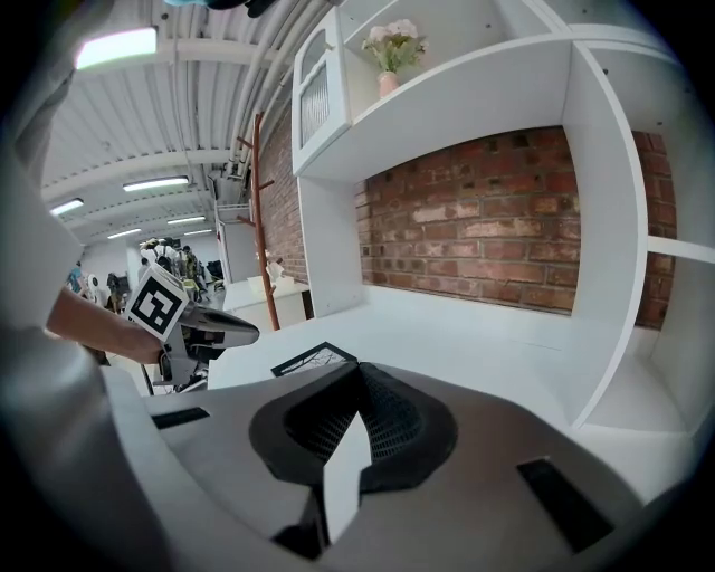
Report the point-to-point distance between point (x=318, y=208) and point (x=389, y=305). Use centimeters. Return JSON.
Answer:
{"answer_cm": 43.8}
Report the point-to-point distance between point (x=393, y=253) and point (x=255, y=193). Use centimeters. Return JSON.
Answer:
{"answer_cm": 67.7}
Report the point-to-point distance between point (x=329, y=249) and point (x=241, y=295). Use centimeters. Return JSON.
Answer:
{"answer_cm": 98.0}
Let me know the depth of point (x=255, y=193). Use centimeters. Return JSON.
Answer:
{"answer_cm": 65.6}
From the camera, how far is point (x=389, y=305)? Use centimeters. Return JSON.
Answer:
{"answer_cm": 62.3}
